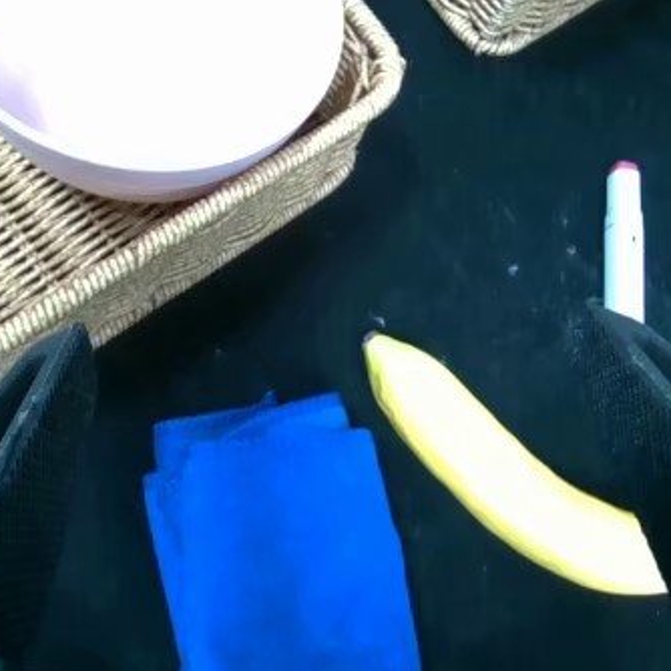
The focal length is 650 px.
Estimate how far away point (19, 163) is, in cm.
28.1
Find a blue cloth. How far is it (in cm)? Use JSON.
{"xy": [278, 547], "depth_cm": 23.3}
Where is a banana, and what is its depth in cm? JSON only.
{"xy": [581, 537], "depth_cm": 26.5}
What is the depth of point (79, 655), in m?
0.246
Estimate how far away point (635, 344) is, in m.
0.103
